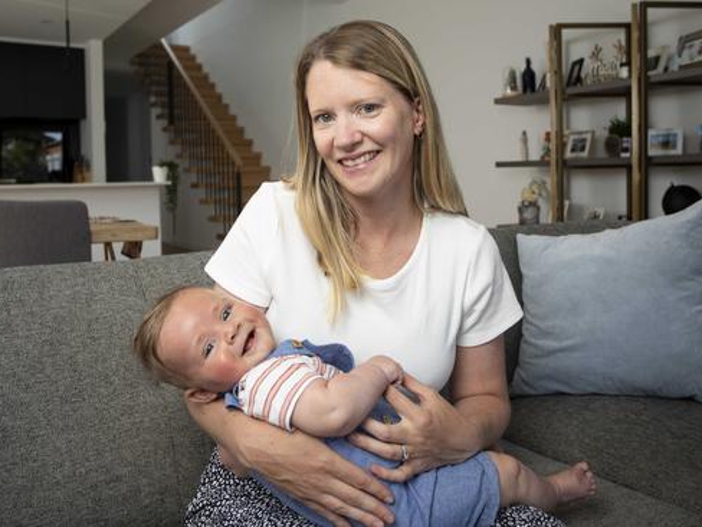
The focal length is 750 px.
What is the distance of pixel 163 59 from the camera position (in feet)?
34.9

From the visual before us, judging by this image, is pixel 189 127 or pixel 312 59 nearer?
pixel 312 59

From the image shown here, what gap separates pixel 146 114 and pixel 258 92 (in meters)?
4.13

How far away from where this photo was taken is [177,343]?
1166mm

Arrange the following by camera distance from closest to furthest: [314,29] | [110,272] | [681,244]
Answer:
1. [110,272]
2. [681,244]
3. [314,29]

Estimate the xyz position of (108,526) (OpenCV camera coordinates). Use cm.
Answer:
(-43, 47, 134)

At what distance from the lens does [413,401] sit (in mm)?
1204

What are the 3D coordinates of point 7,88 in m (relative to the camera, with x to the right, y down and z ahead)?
(-3.68, -1.88, 8.08)

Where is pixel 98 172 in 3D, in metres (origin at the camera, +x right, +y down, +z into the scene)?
(-2.83, -1.02, 8.41)

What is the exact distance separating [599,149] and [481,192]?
1.22 meters

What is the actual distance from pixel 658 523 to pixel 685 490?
143 mm

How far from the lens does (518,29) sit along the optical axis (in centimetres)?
559

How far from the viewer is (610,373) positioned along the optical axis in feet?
6.10

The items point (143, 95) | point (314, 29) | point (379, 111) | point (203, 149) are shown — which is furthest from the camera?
point (143, 95)

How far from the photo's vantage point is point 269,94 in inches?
356

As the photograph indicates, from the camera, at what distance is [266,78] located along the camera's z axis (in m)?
9.10

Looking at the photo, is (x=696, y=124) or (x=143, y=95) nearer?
(x=696, y=124)

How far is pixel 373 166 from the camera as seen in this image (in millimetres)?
1306

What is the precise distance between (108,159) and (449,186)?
1295 centimetres

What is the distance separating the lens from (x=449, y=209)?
1.46 metres

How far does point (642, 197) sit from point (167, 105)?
766 centimetres

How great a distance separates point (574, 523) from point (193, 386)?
0.73m

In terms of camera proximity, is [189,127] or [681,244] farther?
[189,127]
